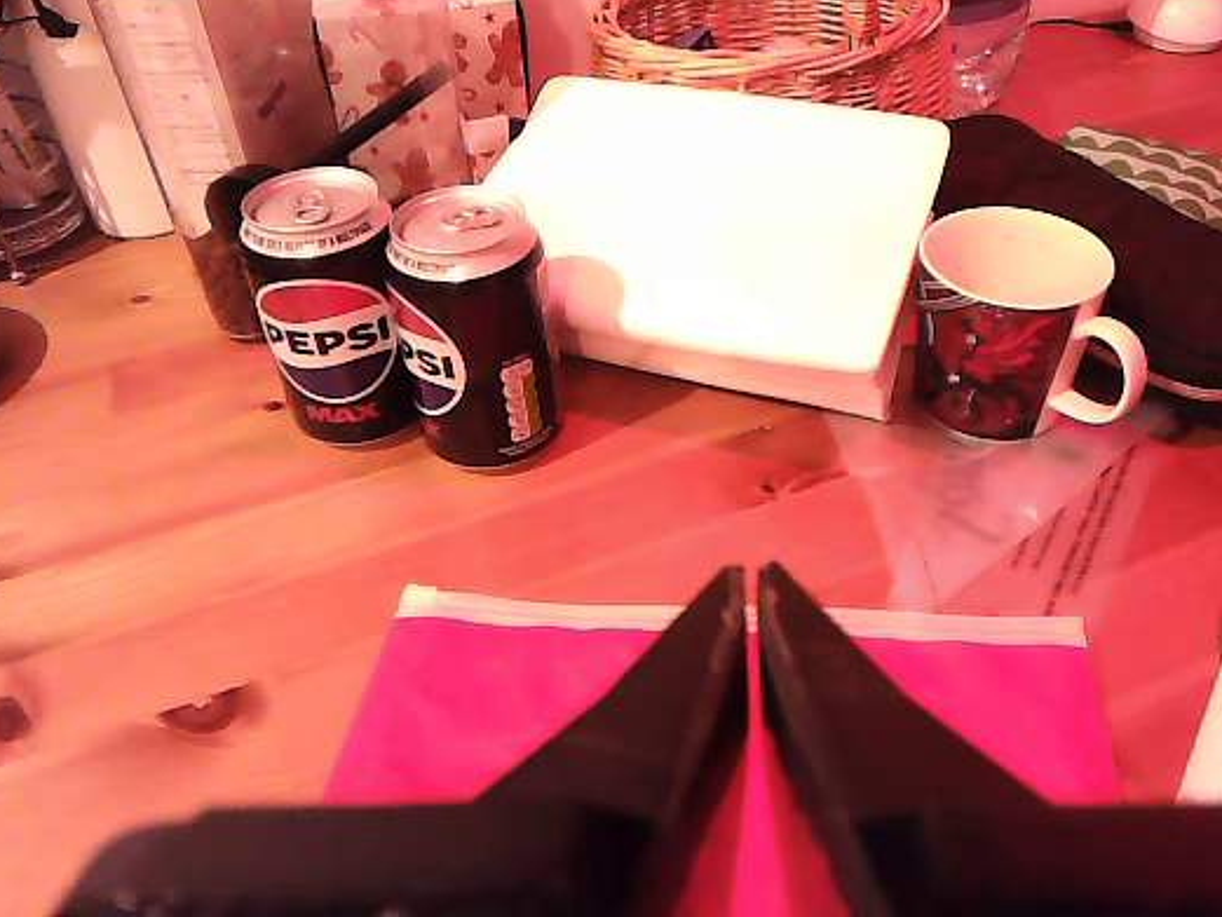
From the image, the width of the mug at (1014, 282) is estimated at 8.1 centimeters.
